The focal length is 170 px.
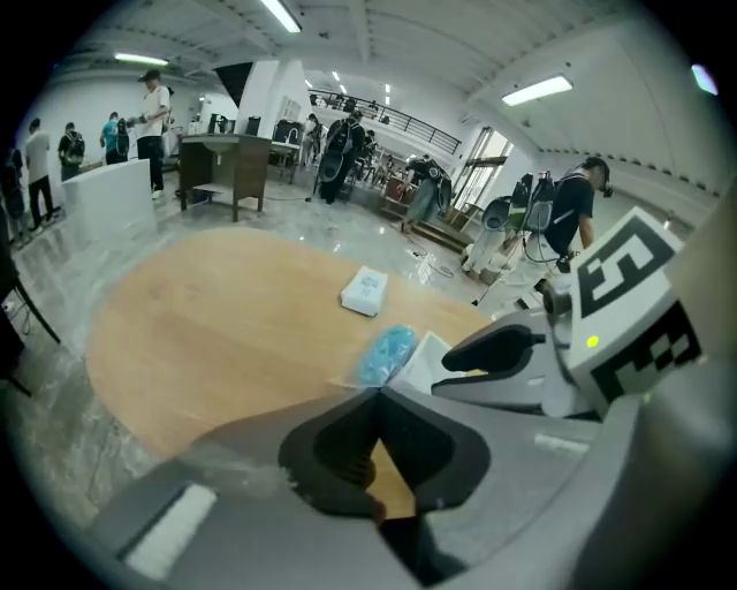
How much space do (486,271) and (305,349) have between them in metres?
2.716

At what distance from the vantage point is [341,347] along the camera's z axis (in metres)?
0.250

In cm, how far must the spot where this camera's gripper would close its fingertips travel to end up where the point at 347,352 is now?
14.8

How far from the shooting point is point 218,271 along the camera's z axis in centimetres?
25.8

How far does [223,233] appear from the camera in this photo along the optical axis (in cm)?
34.4

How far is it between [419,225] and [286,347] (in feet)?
10.965

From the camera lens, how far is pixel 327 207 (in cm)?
232.6

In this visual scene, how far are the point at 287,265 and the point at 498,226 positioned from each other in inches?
82.64

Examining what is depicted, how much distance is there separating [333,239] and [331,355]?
1.546 m

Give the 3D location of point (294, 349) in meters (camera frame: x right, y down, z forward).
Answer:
(-0.110, 0.067, 0.220)

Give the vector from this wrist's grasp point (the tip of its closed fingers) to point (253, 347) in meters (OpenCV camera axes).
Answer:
(-0.167, 0.009, 0.088)

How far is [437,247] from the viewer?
9.084ft

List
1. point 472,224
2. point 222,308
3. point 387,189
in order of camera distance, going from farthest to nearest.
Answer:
point 472,224 → point 387,189 → point 222,308

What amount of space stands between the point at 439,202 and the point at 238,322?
271.2cm

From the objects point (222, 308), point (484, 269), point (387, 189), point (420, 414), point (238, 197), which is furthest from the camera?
point (387, 189)

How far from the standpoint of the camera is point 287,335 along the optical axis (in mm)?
230

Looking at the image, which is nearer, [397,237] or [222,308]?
[222,308]

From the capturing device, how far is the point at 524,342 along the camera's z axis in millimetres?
116

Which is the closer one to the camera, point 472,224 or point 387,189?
point 387,189

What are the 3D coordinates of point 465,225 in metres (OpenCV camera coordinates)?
(2.161, -1.793, 3.664)

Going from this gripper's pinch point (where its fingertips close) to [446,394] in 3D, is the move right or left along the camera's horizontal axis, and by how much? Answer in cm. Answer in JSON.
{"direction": "right", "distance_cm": 4.4}

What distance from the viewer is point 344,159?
6.868ft

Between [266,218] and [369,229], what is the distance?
1.218m

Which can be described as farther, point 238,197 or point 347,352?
point 238,197

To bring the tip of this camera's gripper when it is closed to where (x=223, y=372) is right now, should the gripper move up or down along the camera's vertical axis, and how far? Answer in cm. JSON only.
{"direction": "down", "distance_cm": 3.3}

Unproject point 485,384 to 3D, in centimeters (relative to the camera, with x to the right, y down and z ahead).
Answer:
(7.6, 5.7, 10.0)

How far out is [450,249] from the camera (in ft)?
10.080
